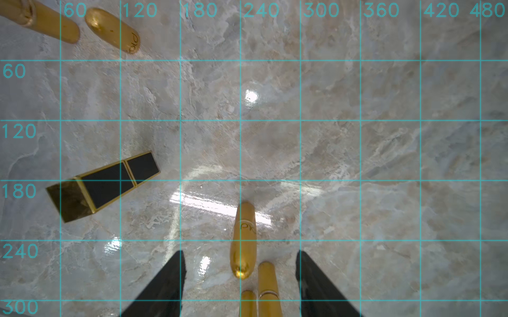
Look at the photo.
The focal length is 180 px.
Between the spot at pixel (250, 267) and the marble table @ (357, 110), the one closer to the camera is the spot at pixel (250, 267).
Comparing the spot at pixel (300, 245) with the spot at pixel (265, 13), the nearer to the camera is the spot at pixel (265, 13).
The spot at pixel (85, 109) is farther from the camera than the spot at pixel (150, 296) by 0.104 meters.
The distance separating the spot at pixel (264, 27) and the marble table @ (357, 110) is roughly 0.103 meters.
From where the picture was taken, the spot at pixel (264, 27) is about 0.147 meters away.
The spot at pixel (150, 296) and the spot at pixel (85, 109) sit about 0.180 meters from each other.
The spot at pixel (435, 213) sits 0.169 meters from the camera.
